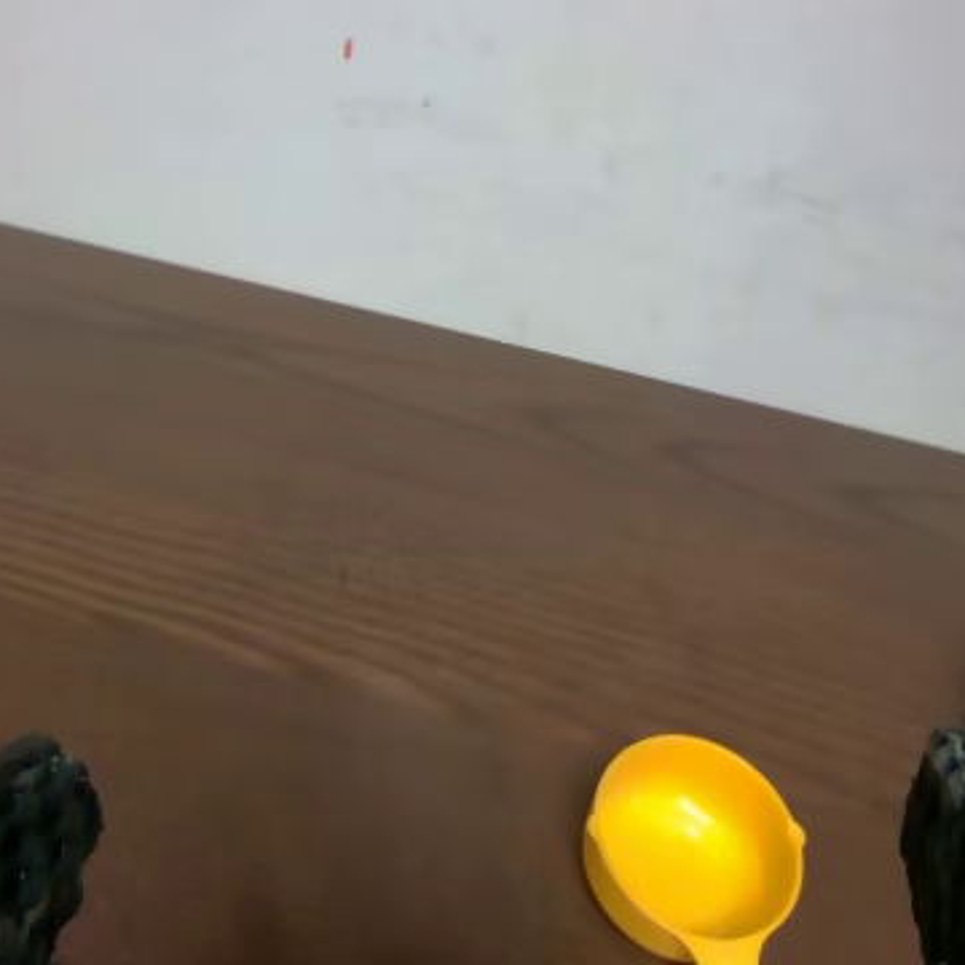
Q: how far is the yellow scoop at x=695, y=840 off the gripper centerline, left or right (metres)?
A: Right by 0.061 metres
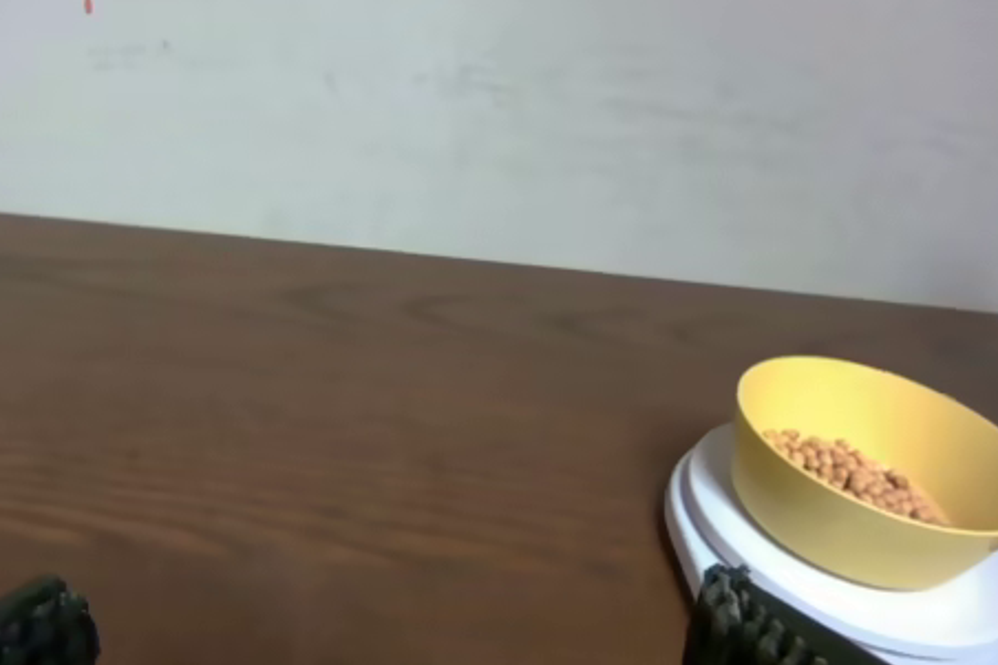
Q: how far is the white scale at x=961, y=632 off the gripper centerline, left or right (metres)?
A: Right by 0.219 metres
